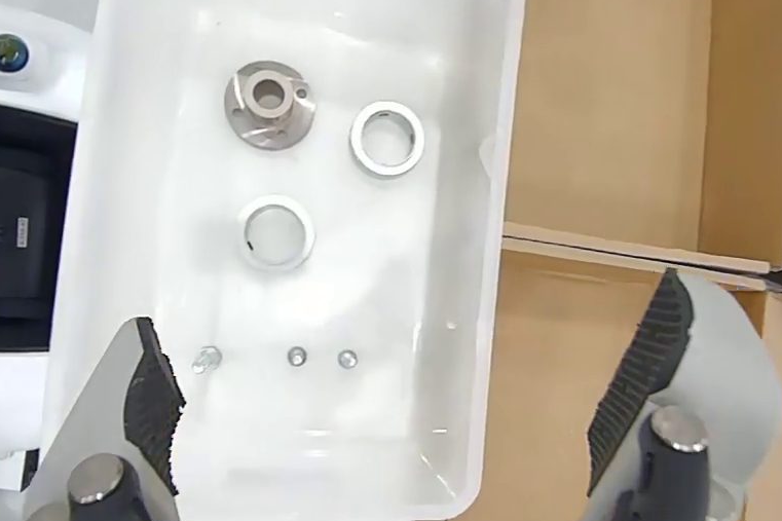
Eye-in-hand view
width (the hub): 54 millimetres
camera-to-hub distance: 310 millimetres
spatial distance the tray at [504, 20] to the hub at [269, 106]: 150 millimetres
